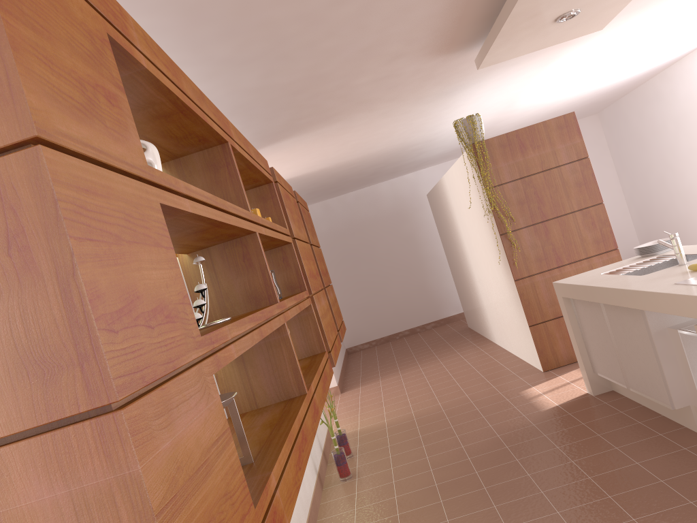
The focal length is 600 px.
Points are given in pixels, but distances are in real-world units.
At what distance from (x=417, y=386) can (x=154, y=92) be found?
4.90 metres

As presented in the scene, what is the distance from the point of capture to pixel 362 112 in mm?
4920

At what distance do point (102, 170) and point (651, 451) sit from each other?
9.81 ft

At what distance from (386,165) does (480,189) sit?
3.08m

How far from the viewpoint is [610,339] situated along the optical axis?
11.6 feet

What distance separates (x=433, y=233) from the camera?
9.77 metres

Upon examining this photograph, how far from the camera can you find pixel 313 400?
7.38 ft

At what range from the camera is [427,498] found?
3.26 meters

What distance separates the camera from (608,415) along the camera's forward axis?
3.62 meters

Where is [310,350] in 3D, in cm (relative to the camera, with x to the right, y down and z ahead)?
(-20, 47, 322)

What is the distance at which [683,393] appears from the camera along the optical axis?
3012mm

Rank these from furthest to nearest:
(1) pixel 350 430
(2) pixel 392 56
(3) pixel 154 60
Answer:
(1) pixel 350 430 > (2) pixel 392 56 > (3) pixel 154 60

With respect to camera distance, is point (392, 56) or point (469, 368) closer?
point (392, 56)

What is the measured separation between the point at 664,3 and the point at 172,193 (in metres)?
4.60

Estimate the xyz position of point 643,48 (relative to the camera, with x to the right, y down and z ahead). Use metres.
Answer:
(2.88, -2.08, 5.89)

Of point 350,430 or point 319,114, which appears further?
point 350,430

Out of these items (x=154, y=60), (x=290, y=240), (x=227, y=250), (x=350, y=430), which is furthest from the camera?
(x=350, y=430)

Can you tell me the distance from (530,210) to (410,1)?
8.20ft

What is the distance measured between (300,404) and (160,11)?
1.62 meters

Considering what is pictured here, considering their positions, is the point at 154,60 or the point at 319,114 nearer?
the point at 154,60

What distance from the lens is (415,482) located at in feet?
11.6

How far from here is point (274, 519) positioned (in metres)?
1.24

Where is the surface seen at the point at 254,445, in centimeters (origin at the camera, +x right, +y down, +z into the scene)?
(-25, 50, 164)
